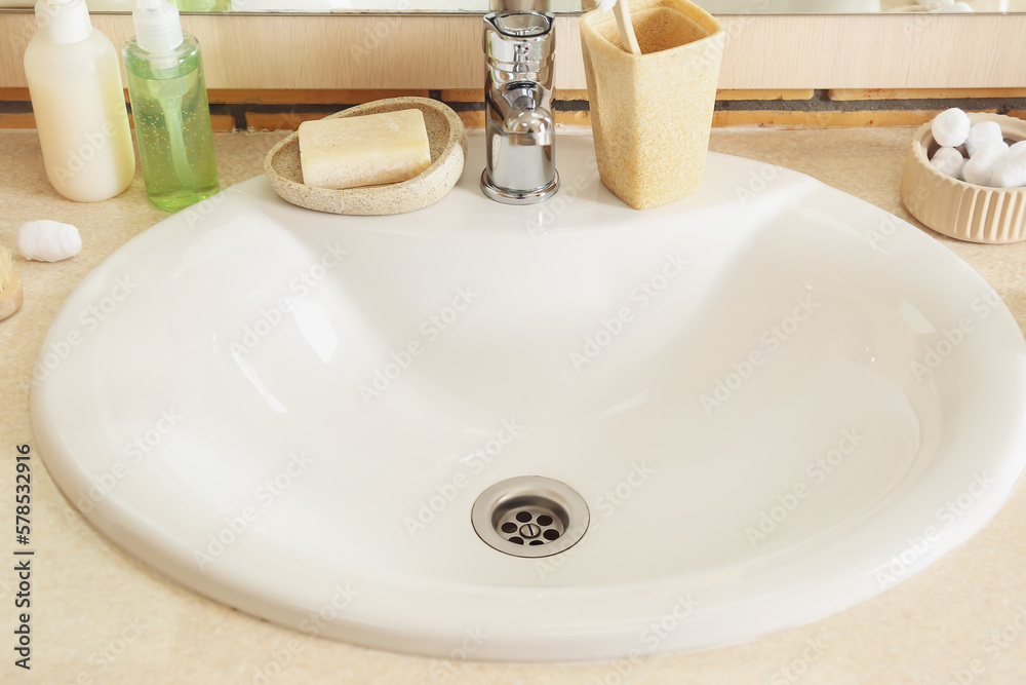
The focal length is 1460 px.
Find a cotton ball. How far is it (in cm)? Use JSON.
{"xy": [48, 240], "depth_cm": 89.2}
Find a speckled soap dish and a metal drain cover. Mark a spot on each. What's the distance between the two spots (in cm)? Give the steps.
Speckled soap dish: at (385, 194), depth ≈ 89.1 cm
Metal drain cover: at (530, 517), depth ≈ 88.0 cm
Gap in the image plane ≈ 21.4 cm
Depth gap = 89.1 - 88.0 = 1.1 cm
Total distance = √(gap in the image plane² + depth gap²) = √(21.4² + 1.1²) = 21.4 cm
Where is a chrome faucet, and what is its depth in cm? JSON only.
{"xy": [518, 108], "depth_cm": 87.9}
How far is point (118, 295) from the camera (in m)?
0.841
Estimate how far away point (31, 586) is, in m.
0.704
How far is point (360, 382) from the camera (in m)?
0.908
